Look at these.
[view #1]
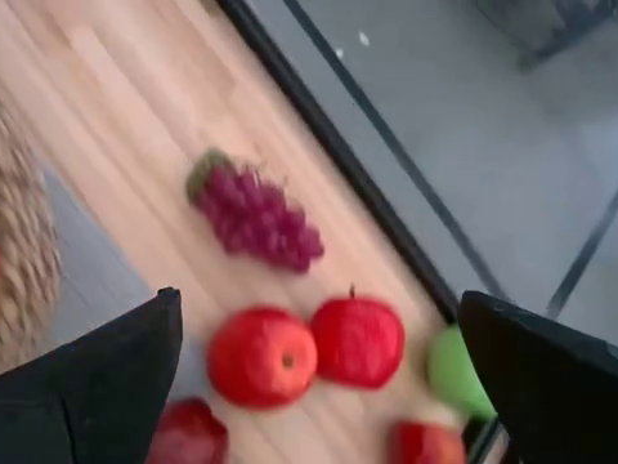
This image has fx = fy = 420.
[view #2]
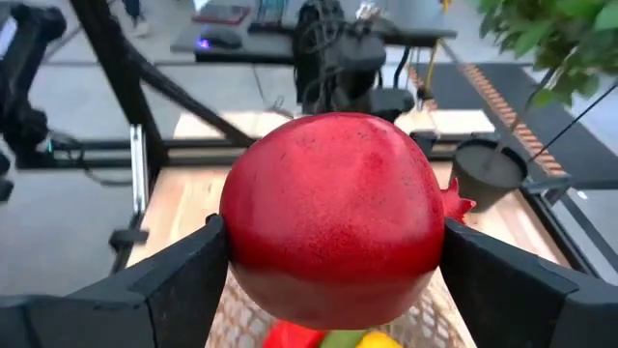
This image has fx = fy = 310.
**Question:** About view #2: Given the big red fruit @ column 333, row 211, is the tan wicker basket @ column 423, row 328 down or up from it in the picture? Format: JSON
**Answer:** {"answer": "down"}

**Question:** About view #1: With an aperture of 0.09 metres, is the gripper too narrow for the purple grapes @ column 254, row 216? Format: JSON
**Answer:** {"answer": false}

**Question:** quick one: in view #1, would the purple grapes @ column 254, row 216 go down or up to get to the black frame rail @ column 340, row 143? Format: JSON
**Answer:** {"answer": "up"}

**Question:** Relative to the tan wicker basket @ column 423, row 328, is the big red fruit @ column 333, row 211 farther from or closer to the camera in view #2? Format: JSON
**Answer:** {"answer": "closer"}

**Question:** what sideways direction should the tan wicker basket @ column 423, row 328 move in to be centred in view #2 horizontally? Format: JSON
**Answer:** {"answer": "left"}

